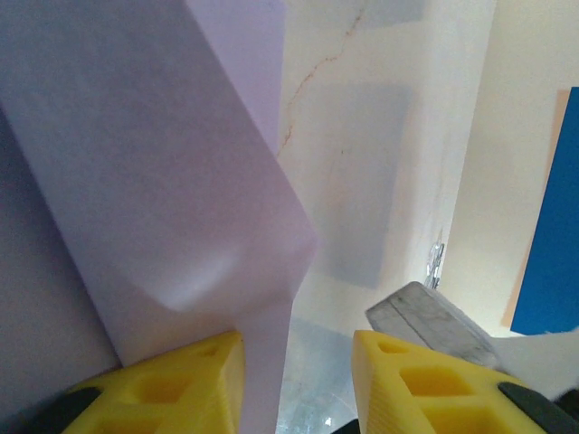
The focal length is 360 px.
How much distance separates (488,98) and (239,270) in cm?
64.0

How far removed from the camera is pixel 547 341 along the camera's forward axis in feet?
0.327

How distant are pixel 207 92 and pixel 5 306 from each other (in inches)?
2.15

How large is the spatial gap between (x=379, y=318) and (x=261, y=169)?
6.6 centimetres

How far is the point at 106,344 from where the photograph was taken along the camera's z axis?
7.0cm

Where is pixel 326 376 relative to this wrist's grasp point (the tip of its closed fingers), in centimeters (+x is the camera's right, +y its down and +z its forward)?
(1.8, 5.2, 9.8)

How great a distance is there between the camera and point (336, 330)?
191 mm

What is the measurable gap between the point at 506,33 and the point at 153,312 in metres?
0.702

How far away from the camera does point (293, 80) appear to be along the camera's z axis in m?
0.108

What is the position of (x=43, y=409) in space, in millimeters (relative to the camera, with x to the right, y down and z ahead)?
(-42, 33, 61)

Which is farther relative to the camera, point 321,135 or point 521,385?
point 321,135

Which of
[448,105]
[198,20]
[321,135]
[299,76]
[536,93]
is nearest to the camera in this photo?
[198,20]

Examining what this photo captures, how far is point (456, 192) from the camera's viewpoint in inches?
22.74

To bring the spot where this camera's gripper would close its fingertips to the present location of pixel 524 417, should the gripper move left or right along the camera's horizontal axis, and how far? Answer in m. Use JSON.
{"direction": "right", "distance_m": 0.034}

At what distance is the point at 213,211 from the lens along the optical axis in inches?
3.49

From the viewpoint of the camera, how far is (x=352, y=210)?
0.175 meters

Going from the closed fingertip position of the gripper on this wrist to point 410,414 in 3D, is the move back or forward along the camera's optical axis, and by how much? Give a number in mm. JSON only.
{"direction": "back", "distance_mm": 38}

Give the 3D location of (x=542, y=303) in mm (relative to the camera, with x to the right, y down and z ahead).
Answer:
(424, 146, 592)

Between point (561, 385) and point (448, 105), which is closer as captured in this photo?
point (561, 385)

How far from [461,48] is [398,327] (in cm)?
34.7

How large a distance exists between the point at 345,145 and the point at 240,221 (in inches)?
2.82

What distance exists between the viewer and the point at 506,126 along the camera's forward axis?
58.8 cm

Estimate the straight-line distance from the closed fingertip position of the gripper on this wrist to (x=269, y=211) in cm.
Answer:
4.1

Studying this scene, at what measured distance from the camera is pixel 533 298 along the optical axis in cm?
59.7

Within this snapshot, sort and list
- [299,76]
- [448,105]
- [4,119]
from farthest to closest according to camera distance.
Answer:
[448,105], [299,76], [4,119]

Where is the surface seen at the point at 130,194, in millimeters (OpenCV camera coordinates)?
(-30, -4, 67)

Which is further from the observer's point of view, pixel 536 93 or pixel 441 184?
pixel 536 93
